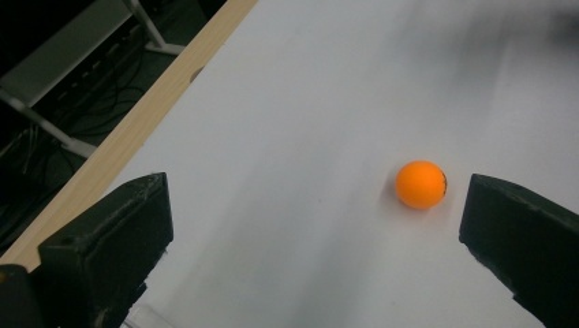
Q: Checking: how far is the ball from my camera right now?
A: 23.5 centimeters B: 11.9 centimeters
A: A
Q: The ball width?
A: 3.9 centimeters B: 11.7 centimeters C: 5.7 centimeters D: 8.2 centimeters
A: A
